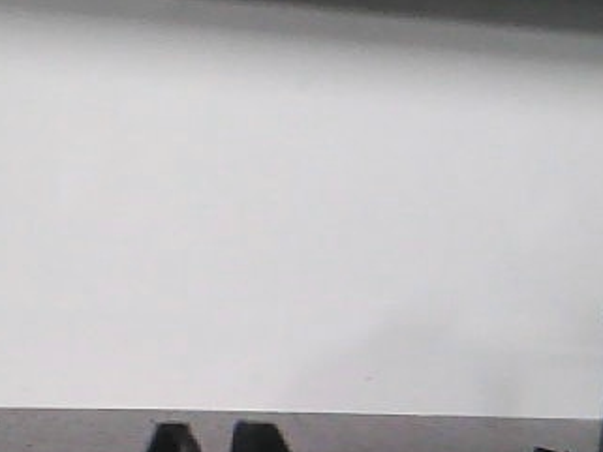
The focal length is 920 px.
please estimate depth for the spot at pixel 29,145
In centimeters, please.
Approx. 55.9 cm

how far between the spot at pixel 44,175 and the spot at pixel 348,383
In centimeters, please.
Approx. 25.6 cm

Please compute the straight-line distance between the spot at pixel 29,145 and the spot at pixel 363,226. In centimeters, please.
Approx. 22.6 cm

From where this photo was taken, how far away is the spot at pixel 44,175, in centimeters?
Approx. 56.6 cm

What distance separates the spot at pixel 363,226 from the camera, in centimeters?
Approx. 63.0 cm

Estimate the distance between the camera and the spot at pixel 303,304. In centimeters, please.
Approx. 63.2 cm

